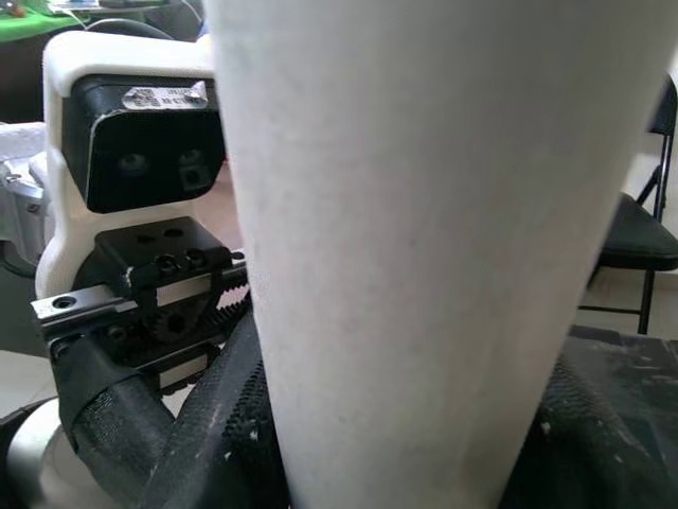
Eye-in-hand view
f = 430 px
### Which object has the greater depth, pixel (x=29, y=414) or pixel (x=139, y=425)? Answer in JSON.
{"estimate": "pixel (x=29, y=414)"}

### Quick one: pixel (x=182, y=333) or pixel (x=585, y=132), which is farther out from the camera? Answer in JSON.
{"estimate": "pixel (x=182, y=333)"}

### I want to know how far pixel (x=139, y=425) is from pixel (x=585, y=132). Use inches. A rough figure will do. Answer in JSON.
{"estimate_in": 4}

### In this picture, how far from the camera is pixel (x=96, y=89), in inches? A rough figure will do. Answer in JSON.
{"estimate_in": 4}

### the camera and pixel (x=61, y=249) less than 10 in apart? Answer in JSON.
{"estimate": true}

